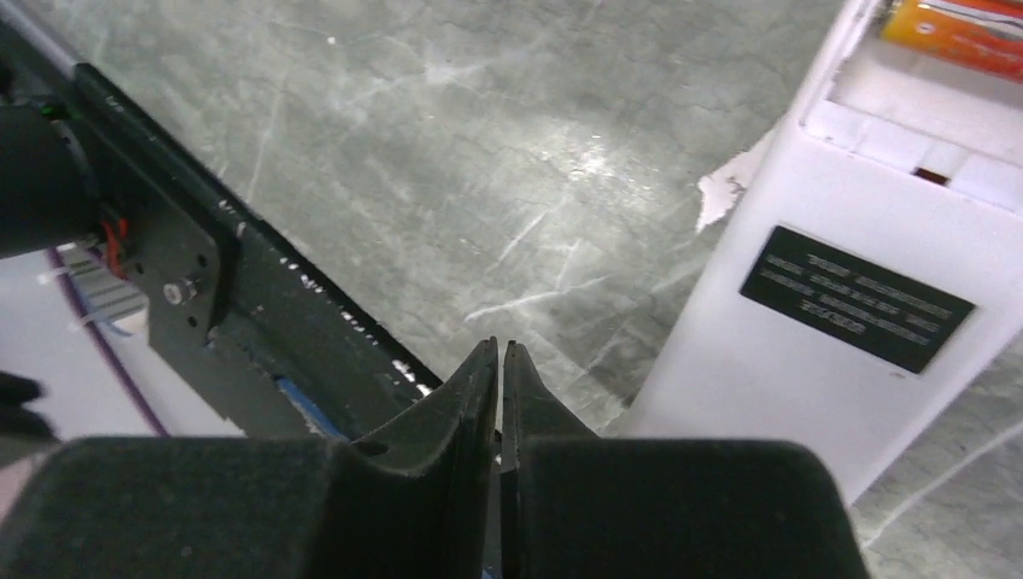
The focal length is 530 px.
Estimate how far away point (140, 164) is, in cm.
22.4
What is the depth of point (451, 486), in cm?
6.2
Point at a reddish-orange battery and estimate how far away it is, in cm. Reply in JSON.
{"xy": [968, 30], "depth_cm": 8.5}
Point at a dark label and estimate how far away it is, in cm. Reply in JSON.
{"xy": [893, 316], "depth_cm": 10.0}
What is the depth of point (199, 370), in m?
0.273
